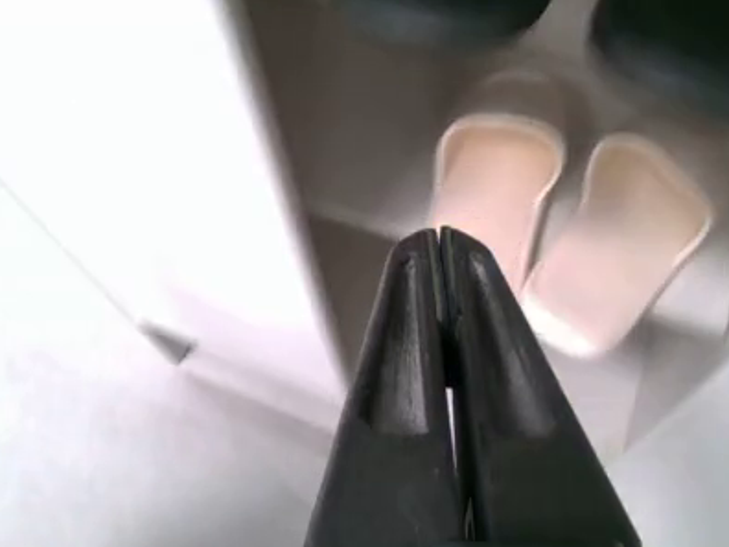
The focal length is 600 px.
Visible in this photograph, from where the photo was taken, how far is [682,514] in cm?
64.5

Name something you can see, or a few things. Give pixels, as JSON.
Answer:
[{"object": "white slippers", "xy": [575, 229]}]

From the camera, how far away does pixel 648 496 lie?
25.98 inches

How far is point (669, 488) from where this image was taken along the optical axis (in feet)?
2.152

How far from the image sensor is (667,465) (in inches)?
26.08

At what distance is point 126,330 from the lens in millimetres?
880
